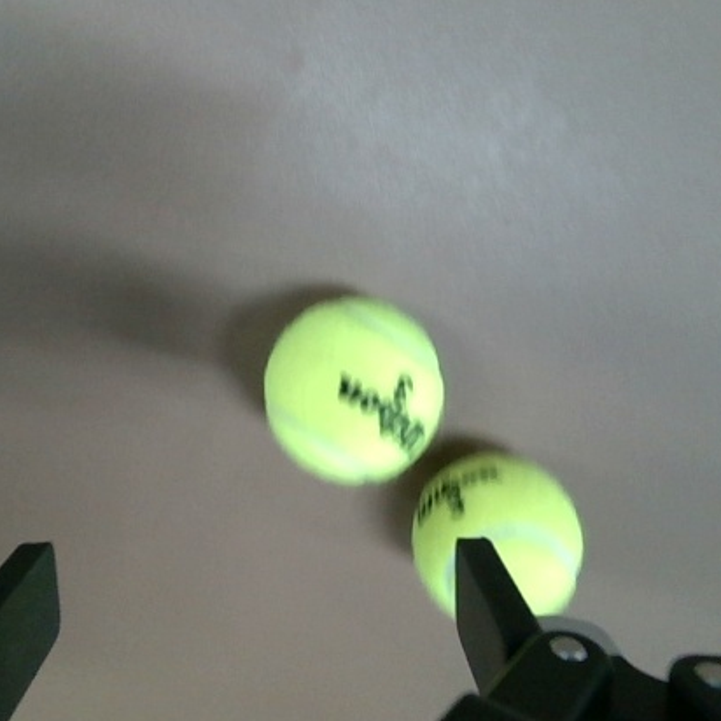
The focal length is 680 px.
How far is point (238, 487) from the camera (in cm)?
30.1
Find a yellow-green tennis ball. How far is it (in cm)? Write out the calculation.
Location: (354, 392)
Edges: (354, 298), (354, 483)
Span in the image = 483 - 298 = 185 px
Actual span: about 6.7 cm
Distance = focal length * actual span / span in the image = 680 * 6.7 / 185 = 24.6 cm
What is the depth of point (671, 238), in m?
0.281
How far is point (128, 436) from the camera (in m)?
0.291
